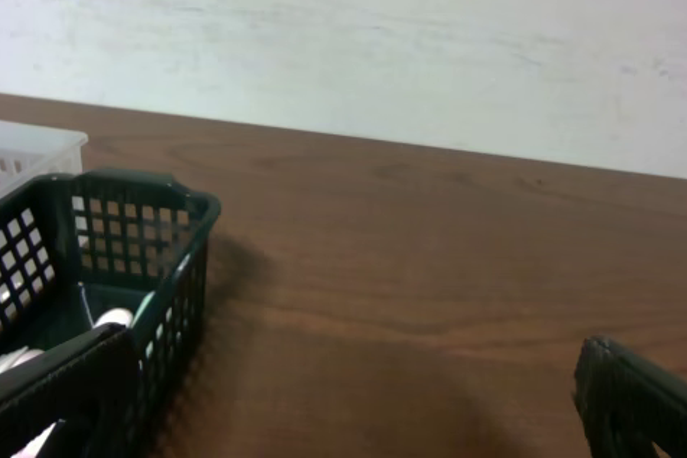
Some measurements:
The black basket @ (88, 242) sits 11.5 in from the gripper's fingertips.
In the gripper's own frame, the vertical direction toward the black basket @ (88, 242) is down.
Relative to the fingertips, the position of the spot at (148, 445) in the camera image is lower.
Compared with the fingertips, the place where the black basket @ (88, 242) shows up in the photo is higher.
